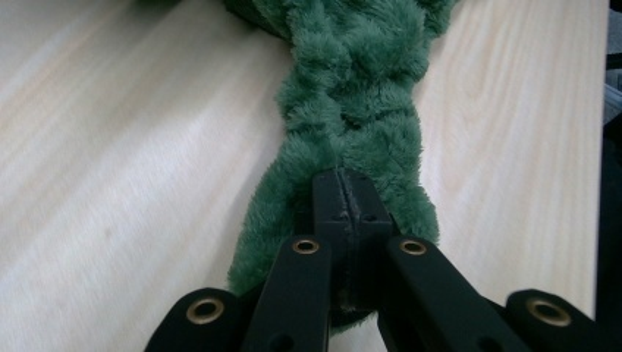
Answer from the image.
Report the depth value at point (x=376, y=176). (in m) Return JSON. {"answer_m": 0.099}
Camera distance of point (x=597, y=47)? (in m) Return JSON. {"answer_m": 0.185}
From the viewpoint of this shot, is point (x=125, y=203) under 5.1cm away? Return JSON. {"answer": false}
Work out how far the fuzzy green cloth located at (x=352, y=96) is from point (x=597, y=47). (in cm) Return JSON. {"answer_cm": 17.8}
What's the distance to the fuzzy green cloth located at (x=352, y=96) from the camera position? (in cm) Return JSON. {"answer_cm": 10.8}
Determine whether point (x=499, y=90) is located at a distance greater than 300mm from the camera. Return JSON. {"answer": false}
